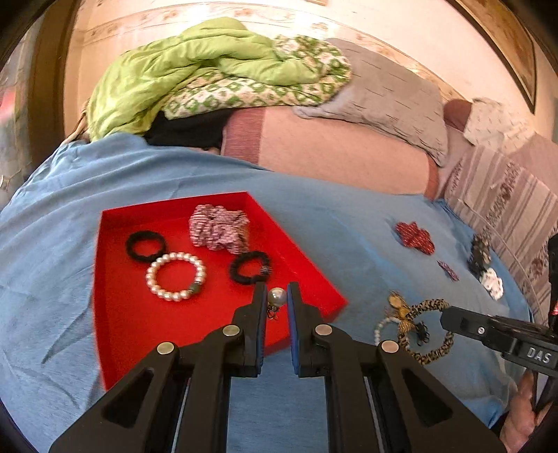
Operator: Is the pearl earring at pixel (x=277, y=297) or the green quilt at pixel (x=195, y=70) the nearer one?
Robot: It looks like the pearl earring is nearer.
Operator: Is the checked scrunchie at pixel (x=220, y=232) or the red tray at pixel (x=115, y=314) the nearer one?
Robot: It looks like the red tray is nearer.
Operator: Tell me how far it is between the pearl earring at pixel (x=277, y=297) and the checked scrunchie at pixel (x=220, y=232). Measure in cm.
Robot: Around 16.7 centimetres, point to point.
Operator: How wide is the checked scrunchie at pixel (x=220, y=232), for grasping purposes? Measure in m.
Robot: Somewhere near 0.083 metres.
